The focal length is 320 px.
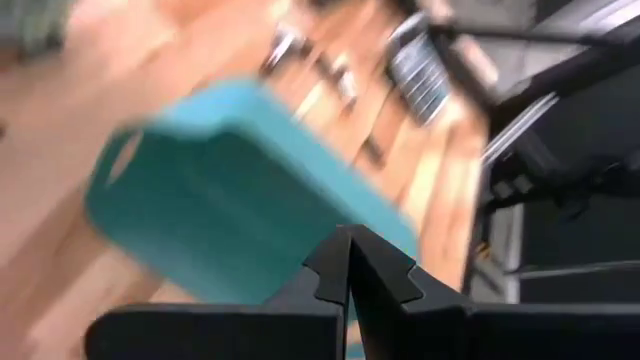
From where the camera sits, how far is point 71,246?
0.21 metres

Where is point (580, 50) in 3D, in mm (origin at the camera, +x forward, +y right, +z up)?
(517, 417, 215)

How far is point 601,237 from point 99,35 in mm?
1069

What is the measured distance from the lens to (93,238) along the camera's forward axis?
22.0 cm

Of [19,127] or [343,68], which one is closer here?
[19,127]

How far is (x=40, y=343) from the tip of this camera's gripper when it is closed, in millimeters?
209

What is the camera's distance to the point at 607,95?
557 mm

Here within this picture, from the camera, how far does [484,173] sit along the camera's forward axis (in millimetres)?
578

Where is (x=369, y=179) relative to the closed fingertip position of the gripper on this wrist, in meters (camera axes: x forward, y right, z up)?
(0.286, 0.047, 0.024)

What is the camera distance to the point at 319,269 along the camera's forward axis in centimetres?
7.1

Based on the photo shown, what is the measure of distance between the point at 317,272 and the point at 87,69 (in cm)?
27.7

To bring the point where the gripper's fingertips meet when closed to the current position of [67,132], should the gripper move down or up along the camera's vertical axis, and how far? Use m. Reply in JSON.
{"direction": "up", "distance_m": 0.055}

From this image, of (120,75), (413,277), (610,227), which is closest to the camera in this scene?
(413,277)

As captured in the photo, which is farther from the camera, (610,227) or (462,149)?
(610,227)

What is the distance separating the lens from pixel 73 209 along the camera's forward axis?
0.22 m

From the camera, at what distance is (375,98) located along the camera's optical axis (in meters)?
0.45

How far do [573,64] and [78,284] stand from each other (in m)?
0.72

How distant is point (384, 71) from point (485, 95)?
276mm

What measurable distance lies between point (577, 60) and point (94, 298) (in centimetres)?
71.6

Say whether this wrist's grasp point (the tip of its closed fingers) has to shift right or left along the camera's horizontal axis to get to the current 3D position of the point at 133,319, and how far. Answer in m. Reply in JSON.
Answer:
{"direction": "left", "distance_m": 0.030}

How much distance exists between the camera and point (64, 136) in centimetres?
22.7

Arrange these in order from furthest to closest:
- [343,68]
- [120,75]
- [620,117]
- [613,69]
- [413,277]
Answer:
[620,117], [613,69], [343,68], [120,75], [413,277]

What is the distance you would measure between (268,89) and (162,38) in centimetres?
10.8

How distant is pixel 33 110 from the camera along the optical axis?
22.1cm

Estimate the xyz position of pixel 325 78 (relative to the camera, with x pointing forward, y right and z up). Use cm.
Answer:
(40.5, 0.4, 13.1)

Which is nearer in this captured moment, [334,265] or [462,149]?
[334,265]

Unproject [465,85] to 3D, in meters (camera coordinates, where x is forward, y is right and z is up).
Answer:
(0.629, 0.280, 0.191)
